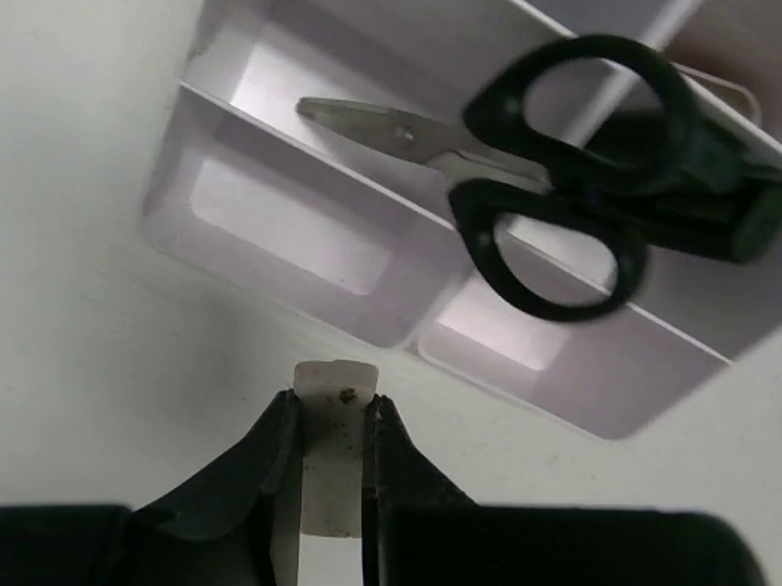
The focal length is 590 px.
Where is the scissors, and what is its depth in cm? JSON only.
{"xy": [504, 167], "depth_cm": 15.0}
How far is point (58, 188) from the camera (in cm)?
23.7
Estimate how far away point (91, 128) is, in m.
0.231
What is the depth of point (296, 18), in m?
0.222
